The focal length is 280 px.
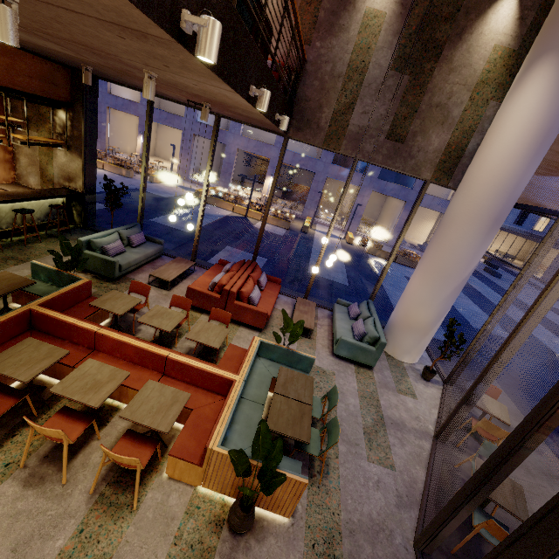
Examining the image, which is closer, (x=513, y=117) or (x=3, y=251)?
(x=513, y=117)

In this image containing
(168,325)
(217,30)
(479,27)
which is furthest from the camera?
(479,27)

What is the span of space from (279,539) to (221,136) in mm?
25901

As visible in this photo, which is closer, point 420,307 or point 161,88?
point 161,88

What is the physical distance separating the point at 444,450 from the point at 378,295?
323 inches

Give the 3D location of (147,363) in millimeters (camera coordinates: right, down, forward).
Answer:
(-2129, 1356, 4496)

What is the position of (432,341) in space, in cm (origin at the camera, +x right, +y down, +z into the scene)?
(514, 209, 938)

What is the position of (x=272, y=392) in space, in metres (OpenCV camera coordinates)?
(-0.14, 2.17, 5.35)

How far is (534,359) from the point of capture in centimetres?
1152

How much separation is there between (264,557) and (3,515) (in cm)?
281

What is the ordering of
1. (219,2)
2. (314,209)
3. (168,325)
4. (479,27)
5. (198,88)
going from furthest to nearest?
(314,209), (479,27), (168,325), (198,88), (219,2)

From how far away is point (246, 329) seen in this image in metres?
7.02

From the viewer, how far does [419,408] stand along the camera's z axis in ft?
20.4

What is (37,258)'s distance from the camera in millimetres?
7203

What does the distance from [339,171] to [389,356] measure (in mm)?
19192

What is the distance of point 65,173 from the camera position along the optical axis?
8.98 meters

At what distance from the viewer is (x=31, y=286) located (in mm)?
5527

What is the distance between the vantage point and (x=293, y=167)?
96.3ft

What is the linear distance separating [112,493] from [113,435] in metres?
0.76

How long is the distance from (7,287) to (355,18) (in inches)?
358

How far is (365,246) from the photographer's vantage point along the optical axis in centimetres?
2180

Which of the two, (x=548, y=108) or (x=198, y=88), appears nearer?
(x=198, y=88)

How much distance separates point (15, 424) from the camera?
369 centimetres
